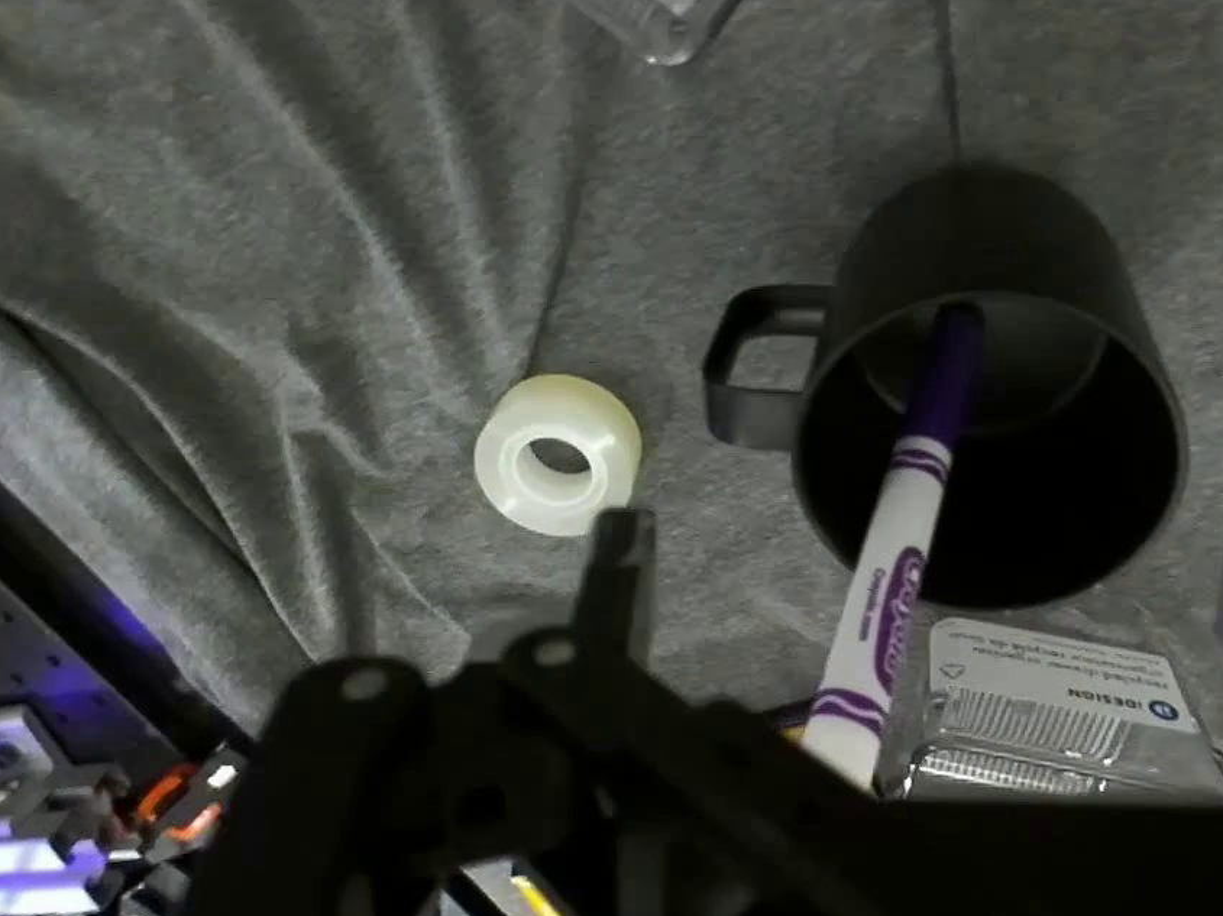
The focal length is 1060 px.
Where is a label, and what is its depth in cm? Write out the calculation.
Pixel: (992, 659)
Edges: (929, 650), (1181, 693)
Size in the image = sqrt((1181 - 929)^2 + (693 - 650)^2) = 256 px
Real size ≈ 8.4 cm
Depth = focal length * real size / size in the image = 1060 * 8.4 / 256 = 34.8 cm
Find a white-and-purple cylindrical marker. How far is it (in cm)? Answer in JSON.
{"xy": [844, 728], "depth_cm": 21.5}
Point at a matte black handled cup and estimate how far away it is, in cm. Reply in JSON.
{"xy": [1070, 468], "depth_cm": 27.9}
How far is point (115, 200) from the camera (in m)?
0.34
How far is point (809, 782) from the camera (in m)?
0.09
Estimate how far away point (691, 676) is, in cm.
42.2
